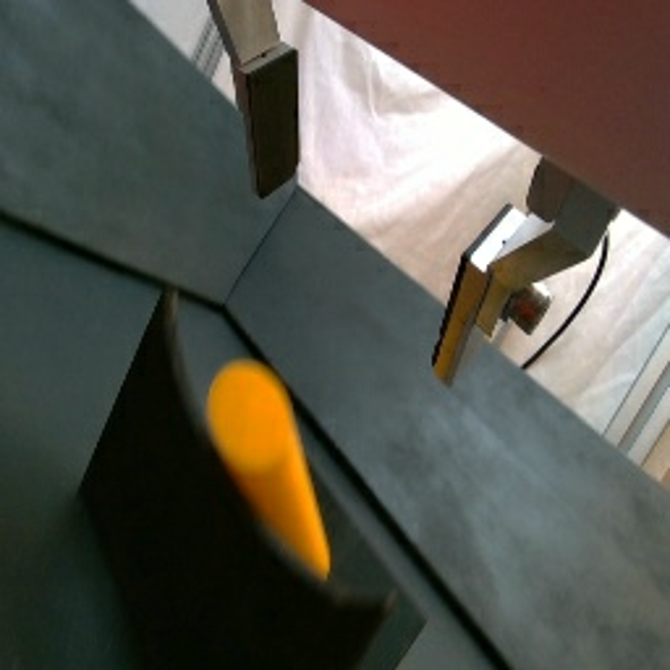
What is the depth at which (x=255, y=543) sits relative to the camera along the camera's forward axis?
121mm

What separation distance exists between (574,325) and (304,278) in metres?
0.327

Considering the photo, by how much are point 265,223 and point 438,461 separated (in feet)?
1.059

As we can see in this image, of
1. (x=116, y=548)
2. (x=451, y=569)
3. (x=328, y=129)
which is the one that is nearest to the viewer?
(x=116, y=548)

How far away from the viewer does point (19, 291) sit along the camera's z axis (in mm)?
246

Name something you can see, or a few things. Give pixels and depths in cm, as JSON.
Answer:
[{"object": "peg", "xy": [273, 469], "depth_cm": 12.3}]

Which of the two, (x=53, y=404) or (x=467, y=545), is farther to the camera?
(x=467, y=545)

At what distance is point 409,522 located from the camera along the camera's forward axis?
32.8cm

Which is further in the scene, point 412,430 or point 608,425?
point 608,425

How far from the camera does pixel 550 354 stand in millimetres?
499

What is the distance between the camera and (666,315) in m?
0.441

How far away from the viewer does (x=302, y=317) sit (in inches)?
17.92

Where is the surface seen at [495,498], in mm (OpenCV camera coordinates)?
(141, 101, 340)

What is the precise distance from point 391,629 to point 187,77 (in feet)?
1.483

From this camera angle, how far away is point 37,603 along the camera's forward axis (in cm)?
12.9

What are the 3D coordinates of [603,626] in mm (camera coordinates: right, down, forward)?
(196, 154, 288)

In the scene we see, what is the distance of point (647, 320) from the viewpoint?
450 mm

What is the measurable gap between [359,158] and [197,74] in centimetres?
28.8
